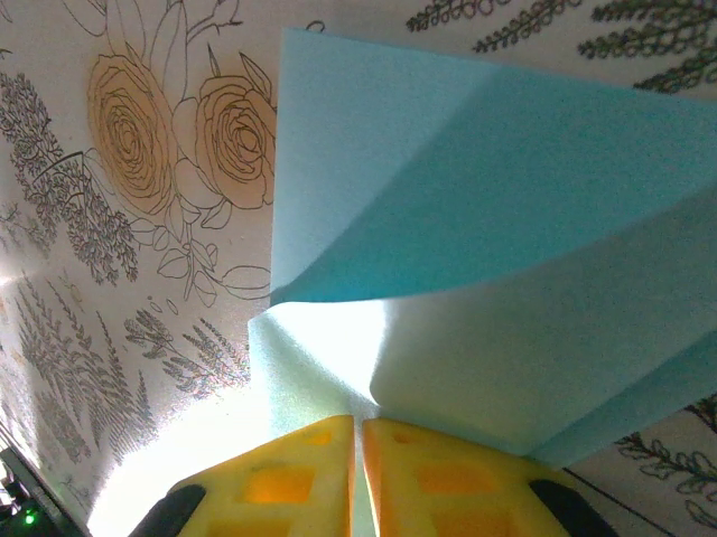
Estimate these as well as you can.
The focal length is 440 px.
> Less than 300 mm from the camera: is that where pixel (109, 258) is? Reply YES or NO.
YES
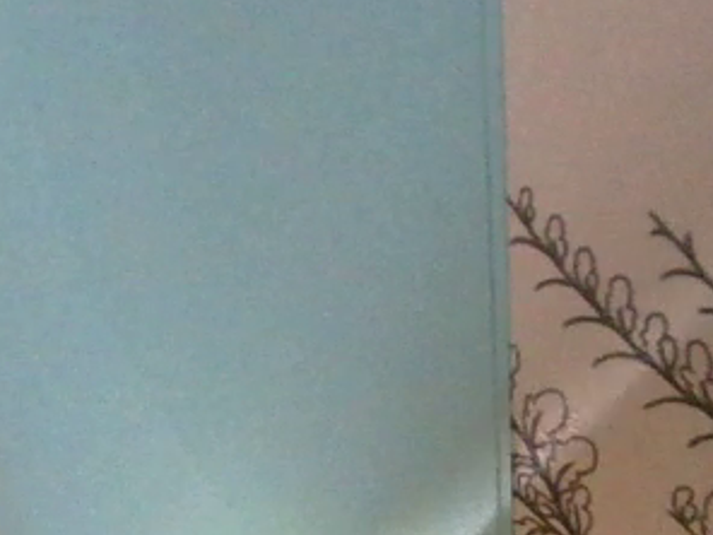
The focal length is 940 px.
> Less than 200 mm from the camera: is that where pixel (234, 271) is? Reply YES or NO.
YES
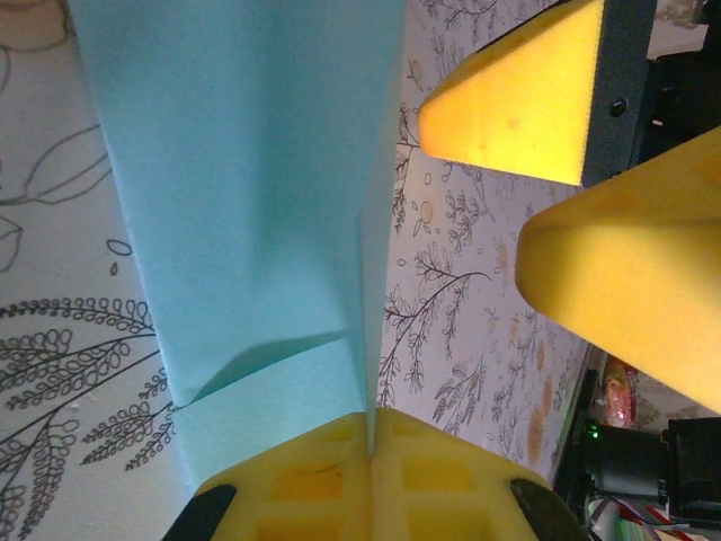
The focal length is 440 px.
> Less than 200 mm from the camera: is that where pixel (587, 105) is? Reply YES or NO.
YES
